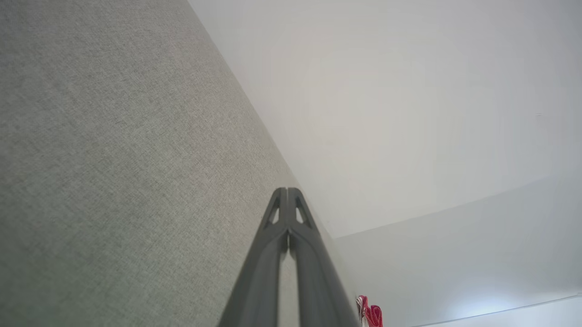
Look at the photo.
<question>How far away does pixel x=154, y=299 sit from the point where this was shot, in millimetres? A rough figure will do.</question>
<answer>About 148 mm.</answer>
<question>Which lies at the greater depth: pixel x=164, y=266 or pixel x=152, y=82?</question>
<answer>Pixel x=152, y=82.</answer>
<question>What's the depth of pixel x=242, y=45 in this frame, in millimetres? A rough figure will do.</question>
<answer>About 540 mm.</answer>
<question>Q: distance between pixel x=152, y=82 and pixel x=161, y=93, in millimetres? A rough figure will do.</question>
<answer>About 12 mm.</answer>
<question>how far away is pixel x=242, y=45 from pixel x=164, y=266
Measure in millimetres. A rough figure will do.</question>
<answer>About 540 mm.</answer>
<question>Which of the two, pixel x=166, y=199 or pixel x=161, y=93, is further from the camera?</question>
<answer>Pixel x=161, y=93.</answer>
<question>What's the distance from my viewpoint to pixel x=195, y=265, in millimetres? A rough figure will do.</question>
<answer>About 182 mm.</answer>
